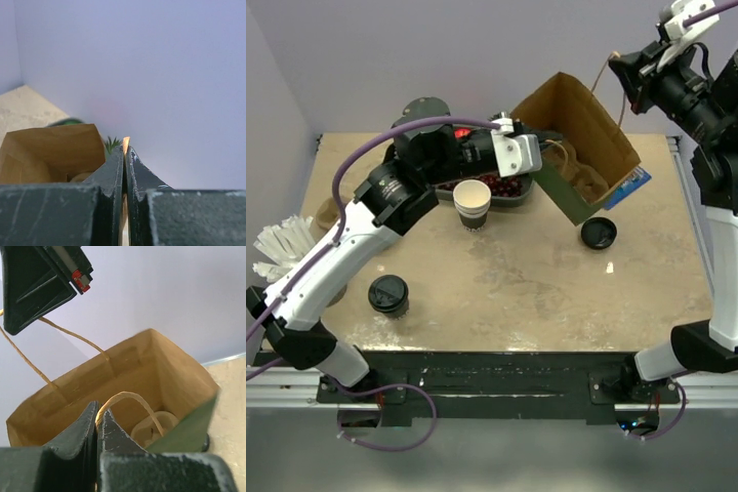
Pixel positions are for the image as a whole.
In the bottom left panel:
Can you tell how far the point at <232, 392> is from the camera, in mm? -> Its depth is about 642 mm.
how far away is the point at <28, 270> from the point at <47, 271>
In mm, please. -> They're about 16 mm apart.
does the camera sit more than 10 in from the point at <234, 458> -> Yes
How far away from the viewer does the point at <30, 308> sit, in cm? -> Roughly 19.9 cm from the viewpoint.
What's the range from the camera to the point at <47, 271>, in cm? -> Looks like 18.1 cm.
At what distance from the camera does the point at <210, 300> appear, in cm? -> Looks like 62.4 cm.
